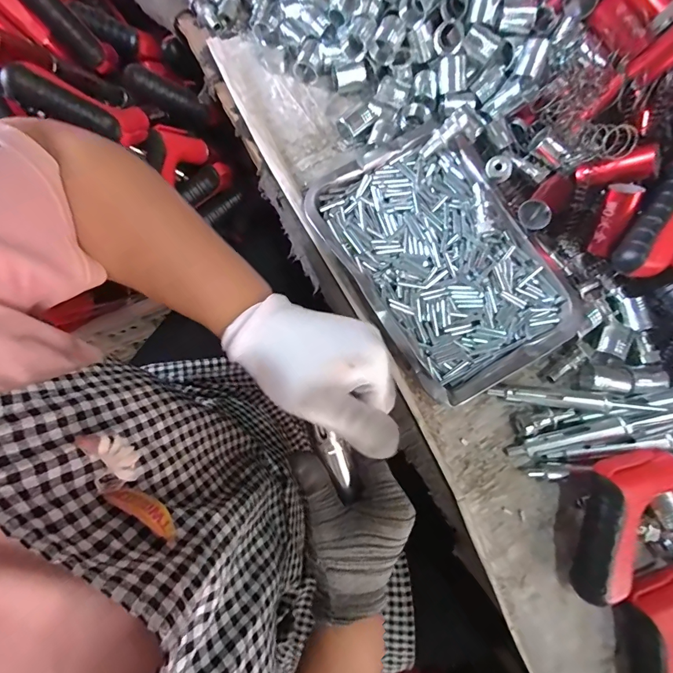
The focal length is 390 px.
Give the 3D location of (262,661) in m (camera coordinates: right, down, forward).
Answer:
(-0.046, 0.201, 0.243)

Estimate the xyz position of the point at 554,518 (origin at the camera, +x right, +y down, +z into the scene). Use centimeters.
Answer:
(20.0, 16.7, 35.9)

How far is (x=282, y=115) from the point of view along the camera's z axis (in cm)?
44.4

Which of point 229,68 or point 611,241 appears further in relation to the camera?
point 229,68

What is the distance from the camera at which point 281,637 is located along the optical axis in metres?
0.427

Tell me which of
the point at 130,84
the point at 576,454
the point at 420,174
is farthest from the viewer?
the point at 130,84

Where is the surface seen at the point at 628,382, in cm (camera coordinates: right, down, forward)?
(26.8, 4.2, 36.1)

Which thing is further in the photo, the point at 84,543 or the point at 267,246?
the point at 267,246

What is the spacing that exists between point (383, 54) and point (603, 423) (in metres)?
0.428

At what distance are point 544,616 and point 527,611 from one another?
0.047 ft

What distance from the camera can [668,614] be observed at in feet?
1.034

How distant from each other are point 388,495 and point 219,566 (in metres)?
0.122

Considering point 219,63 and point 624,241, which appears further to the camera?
point 219,63

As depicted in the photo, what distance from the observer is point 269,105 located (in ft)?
1.460

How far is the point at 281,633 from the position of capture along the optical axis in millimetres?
430

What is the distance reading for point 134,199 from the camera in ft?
0.903

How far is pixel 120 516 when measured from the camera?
0.653 feet

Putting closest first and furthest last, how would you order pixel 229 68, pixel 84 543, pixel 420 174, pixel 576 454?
pixel 84 543 < pixel 576 454 < pixel 420 174 < pixel 229 68

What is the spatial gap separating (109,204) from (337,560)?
290mm

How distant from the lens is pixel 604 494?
32.4cm

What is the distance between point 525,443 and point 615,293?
0.584ft

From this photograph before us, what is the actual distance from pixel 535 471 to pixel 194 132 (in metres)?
0.582

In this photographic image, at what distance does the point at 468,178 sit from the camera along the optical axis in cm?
40.2
